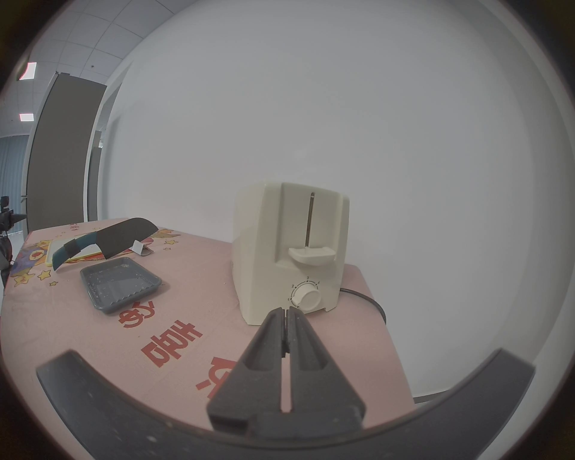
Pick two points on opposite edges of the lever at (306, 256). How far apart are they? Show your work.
Actual size ≈ 4.7 cm
Opposite edges: (289, 256), (335, 256)
Apparent size = 335 - 289 = 46 px
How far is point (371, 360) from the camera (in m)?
0.12
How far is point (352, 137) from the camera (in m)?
0.35
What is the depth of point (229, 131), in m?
0.43
